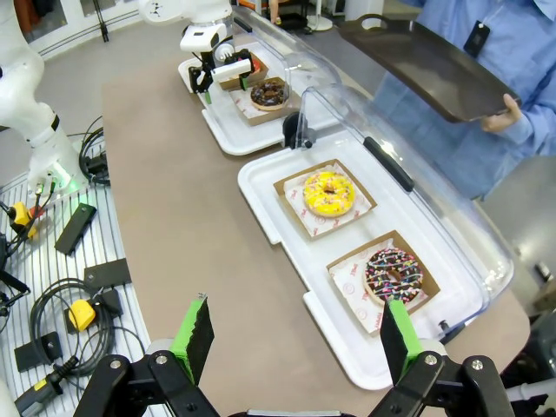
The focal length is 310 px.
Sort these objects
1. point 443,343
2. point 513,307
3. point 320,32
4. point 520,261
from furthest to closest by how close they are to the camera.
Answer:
point 320,32 > point 520,261 > point 513,307 > point 443,343

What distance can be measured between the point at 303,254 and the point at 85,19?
410.3 centimetres

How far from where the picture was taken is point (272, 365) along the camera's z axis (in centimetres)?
42.1

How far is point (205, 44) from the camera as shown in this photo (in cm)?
51.5

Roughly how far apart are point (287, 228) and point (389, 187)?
0.727 ft

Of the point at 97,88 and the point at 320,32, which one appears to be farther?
the point at 320,32

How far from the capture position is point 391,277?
1.476ft

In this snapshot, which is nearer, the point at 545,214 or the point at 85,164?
the point at 85,164

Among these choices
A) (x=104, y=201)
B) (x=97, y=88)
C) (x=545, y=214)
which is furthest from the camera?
(x=97, y=88)

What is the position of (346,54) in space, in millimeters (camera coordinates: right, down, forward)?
(628, -1502, 2609)

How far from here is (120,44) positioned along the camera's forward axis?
2.783 m

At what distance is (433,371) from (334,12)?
12.615 ft

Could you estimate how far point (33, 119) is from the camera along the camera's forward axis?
594 mm

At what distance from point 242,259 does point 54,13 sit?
13.356 feet

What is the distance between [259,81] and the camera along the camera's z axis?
0.791 metres

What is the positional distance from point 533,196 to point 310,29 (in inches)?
100.03

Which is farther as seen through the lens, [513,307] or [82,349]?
[82,349]

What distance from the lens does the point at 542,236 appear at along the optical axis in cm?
155.4

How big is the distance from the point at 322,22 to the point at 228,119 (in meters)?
2.969

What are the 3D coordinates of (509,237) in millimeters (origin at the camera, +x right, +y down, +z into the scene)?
(1410, 130, 1554)

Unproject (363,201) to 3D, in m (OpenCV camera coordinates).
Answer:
(0.154, -0.026, 0.554)

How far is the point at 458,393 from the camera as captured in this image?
8.9cm

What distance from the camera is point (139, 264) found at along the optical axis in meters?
0.510
